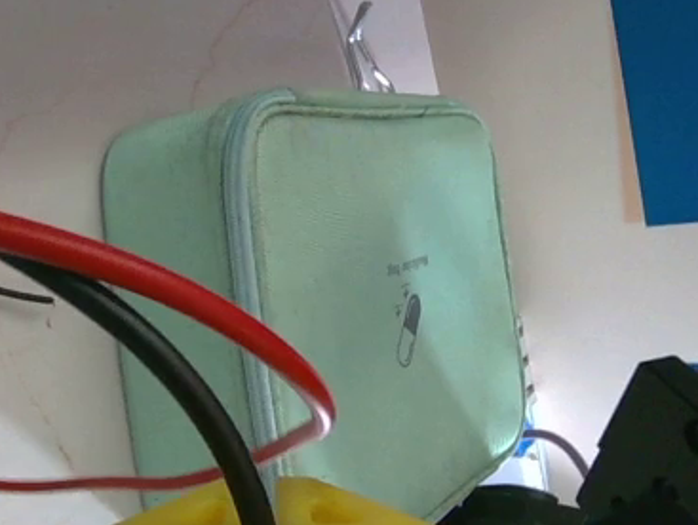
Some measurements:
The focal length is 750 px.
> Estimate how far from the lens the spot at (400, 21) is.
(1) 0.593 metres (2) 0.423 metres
1
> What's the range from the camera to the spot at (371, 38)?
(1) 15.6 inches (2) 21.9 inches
2
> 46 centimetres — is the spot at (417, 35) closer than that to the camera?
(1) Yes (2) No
2
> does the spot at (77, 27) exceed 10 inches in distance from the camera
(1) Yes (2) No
1
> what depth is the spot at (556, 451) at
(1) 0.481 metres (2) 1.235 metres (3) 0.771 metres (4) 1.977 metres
3
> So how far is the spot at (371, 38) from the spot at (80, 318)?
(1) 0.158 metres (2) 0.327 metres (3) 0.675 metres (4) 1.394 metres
2
